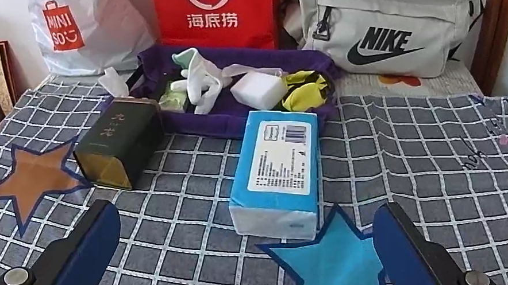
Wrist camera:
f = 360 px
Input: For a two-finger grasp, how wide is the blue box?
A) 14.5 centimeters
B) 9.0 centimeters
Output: B
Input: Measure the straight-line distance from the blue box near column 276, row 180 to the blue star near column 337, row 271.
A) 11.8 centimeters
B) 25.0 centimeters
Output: A
